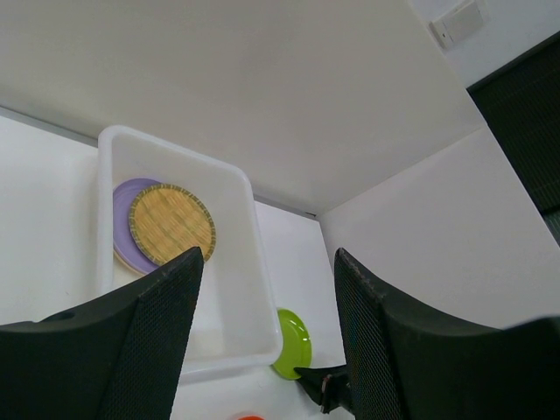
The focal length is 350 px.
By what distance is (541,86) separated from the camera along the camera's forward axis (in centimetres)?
236.0

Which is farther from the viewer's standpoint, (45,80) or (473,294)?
(473,294)

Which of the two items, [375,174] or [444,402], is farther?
[375,174]

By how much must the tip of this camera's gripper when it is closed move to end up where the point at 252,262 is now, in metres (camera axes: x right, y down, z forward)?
(-0.048, 0.080, 0.520)

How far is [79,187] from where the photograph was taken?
587 millimetres

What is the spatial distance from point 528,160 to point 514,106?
1.430ft

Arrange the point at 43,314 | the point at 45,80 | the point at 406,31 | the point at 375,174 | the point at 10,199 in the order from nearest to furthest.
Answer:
the point at 43,314 → the point at 10,199 → the point at 45,80 → the point at 406,31 → the point at 375,174

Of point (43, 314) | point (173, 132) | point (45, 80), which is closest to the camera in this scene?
point (43, 314)

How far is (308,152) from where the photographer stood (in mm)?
847

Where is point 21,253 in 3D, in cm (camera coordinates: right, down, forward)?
(-36.6, 5.7, 48.2)

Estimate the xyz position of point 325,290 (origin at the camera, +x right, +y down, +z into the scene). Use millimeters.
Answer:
(133, 222, 995)

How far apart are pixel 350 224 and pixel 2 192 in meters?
0.864

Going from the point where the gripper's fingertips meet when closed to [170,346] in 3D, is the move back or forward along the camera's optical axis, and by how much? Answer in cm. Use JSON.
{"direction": "back", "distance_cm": 4.6}

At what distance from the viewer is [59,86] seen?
552 mm

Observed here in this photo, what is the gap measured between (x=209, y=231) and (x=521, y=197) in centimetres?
71.5

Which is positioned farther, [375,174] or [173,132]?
[375,174]

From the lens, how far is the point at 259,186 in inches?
37.07

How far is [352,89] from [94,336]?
69.9 cm

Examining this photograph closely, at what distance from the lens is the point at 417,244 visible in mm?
929

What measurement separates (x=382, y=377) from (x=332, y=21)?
0.583 metres

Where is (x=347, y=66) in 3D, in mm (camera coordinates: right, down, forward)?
(125, -269, 630)

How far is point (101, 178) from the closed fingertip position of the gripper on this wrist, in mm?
428

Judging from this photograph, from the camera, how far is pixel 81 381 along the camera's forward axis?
0.062 meters

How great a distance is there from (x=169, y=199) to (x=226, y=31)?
322mm

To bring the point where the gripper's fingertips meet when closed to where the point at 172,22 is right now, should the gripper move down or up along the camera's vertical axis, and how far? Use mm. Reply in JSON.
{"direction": "up", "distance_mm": 294}

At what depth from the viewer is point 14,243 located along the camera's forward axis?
0.480m

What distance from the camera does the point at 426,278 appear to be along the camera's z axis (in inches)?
35.16
